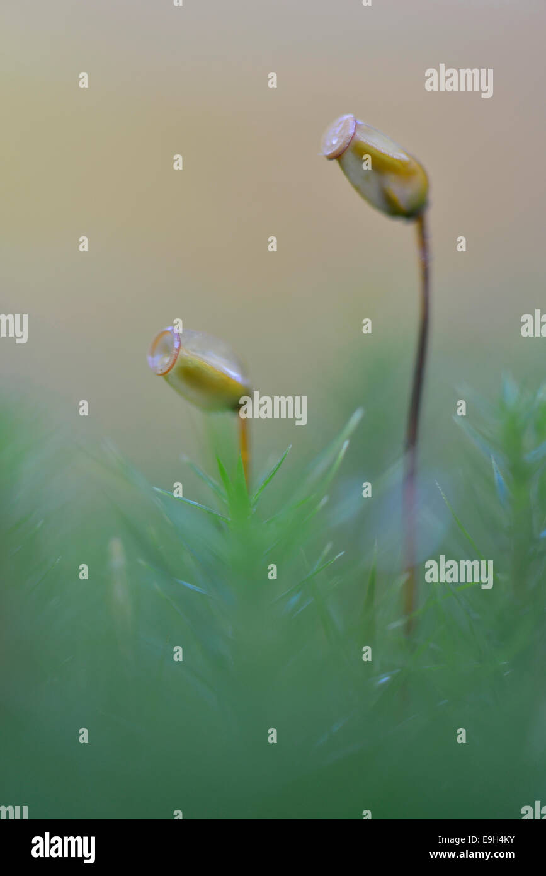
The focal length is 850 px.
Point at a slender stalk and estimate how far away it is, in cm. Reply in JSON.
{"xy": [414, 425], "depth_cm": 3.9}
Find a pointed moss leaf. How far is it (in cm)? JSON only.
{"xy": [191, 503], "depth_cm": 3.1}
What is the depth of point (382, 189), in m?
0.04
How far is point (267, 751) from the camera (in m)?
0.03
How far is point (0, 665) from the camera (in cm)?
3.5
